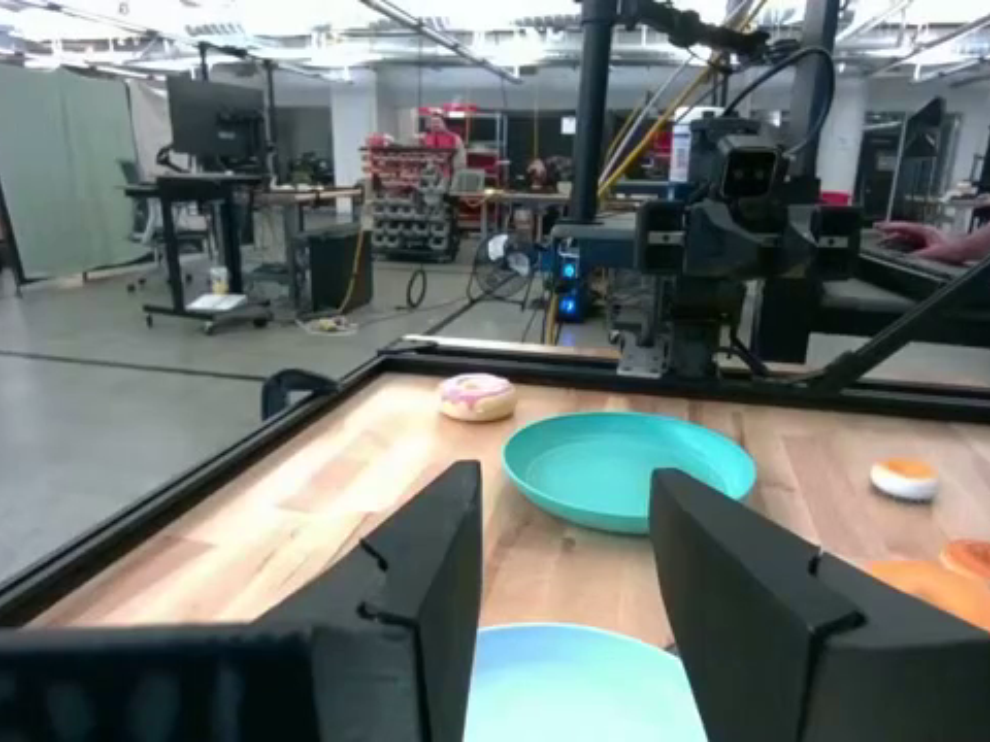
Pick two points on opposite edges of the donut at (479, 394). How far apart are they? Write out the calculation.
Actual size ≈ 6.6 cm
Opposite edges: (440, 397), (514, 397)
Size in the image = 514 - 440 = 74 px
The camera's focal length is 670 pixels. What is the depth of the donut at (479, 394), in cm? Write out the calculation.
Distance from the camera = focal length · actual size / size in the image = 670 · 6.6 / 74 = 59.8 cm
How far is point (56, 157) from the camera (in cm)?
352.2
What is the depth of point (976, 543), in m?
0.404
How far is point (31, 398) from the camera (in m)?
2.296
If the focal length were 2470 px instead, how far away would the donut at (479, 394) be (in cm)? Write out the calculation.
Distance from the camera = focal length · actual size / size in the image = 2470 · 6.6 / 74 = 220.3 cm
